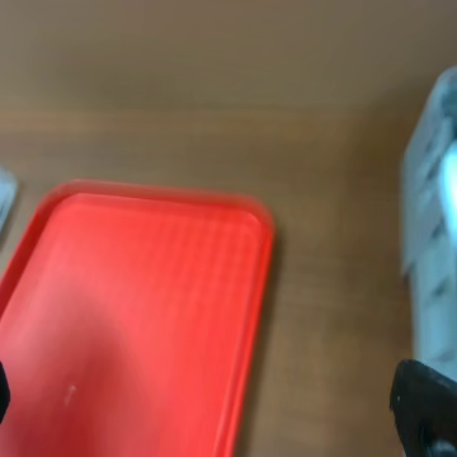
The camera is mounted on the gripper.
Q: I want to know how far the red tray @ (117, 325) is from the camera. Measure in metres.
A: 0.432 meters
Q: how much left or right till im lined up with the red tray
Measure in metres.
A: 0.085 meters left
